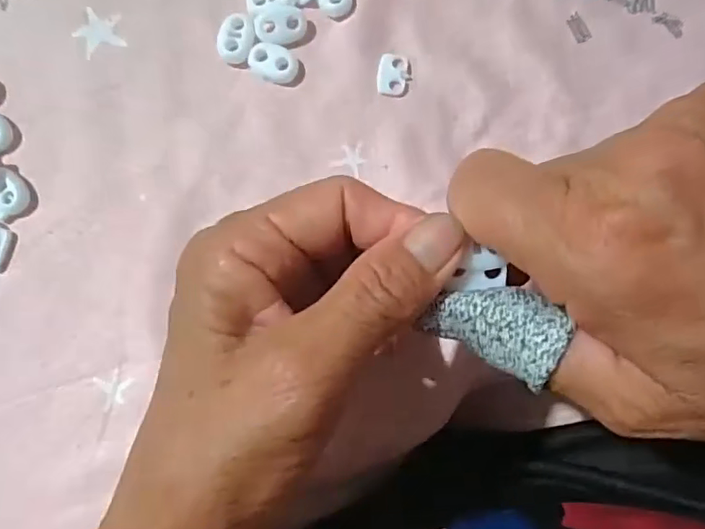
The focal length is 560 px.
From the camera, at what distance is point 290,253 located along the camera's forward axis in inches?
6.46

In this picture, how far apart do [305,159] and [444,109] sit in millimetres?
63

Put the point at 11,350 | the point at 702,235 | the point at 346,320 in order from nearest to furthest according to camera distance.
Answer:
the point at 702,235
the point at 346,320
the point at 11,350

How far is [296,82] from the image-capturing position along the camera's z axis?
0.793ft

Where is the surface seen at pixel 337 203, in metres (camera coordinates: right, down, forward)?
(-0.005, -0.018, 0.166)

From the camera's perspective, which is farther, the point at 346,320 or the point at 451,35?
the point at 451,35

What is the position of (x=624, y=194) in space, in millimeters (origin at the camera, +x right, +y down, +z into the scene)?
(59, -15, 123)

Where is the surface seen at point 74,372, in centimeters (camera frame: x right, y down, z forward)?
(-11.4, 4.4, 23.0)

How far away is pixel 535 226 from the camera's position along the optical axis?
0.133 meters

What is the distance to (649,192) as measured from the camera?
0.121 meters

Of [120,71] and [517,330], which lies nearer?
[517,330]

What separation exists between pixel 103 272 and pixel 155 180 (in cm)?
4.4

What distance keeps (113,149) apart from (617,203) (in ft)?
0.669

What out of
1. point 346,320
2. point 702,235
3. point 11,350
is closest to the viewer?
point 702,235

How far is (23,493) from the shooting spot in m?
0.225

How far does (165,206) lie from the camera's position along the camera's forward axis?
23.6 centimetres

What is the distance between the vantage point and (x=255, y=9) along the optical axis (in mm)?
242

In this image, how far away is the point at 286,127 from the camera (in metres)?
0.240

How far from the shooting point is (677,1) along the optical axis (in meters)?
0.241

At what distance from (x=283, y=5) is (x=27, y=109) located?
122 millimetres

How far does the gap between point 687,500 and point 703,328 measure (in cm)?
16.5

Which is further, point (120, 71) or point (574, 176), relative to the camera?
point (120, 71)

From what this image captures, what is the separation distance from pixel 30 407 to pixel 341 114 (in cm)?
17.7
